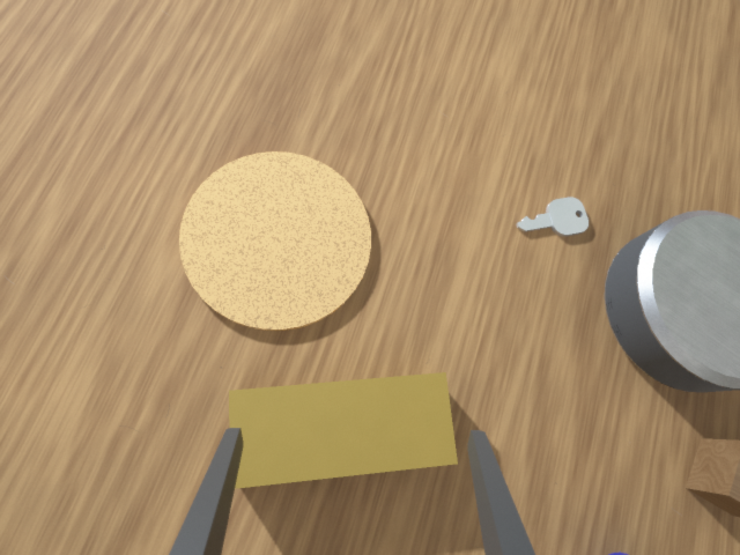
For this image, determine the depth of the coaster at (x=275, y=241).
1: 15.1 inches
2: 9.4 inches
2
How far is the key at (x=559, y=217) from where the picture was taken?
1: 16.5 inches
2: 10.4 inches
2
Work out how far the can at (x=680, y=302) is from the camera's viewpoint.
1: 4.6 inches
2: 8.8 inches
3: 16.8 inches
2
Estimate how far from the lens the point at (x=175, y=433) is.
1: 8.5 inches
2: 12.5 inches
1
Identify the one closer to the camera: the block at (x=342, y=428) or the point at (x=561, y=397).
1: the block at (x=342, y=428)
2: the point at (x=561, y=397)
1
What's nearer the camera in this picture, the point at (x=630, y=294) or the point at (x=635, y=24)?
1: the point at (x=635, y=24)
2: the point at (x=630, y=294)
2
the camera and the point at (x=621, y=285) less than 7 inches apart?
1: Yes
2: No
2
Please report the distance between the lens and the point at (x=7, y=493).
1: 12.9 inches
2: 7.9 inches
2
